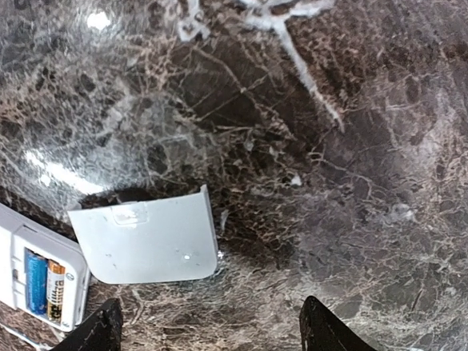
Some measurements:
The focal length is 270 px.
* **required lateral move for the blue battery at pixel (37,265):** left
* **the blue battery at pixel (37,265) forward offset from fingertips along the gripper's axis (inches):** 0.4
